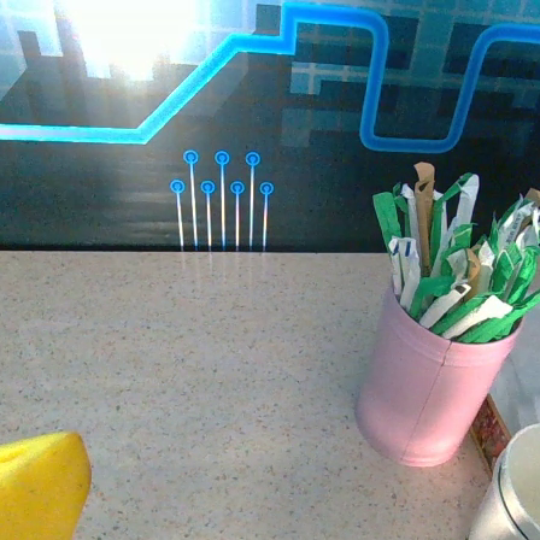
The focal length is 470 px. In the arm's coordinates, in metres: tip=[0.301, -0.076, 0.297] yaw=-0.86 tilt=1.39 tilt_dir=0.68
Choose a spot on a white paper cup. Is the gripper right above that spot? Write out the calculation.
White paper cup: pixel (518, 539)
Spot straight below the gripper: below the picture
Gap right in the picture ≈ 0.137 m
Gap up in the picture ≈ 0.070 m
Picture right, in the arm's axes = (cos(yaw), sin(yaw)) = (cos(-0.86), sin(-0.86)) = (0.652, -0.758)
Picture up, in the arm's axes = (-sin(yaw), cos(yaw)) = (0.758, 0.652)
Move = gap right · picture right + gap up · picture up = 0.137 · (0.652, -0.758) + 0.070 · (0.758, 0.652) = (0.142, -0.058) m
Goal = tip + move = (0.301, -0.076) + (0.142, -0.058) = (0.443, -0.134) m
Distance to move = √(0.142² + (-0.058)²) = 0.153 m
Lined up (within 0.02 m)? 0.153 ≥ 0.02, so no
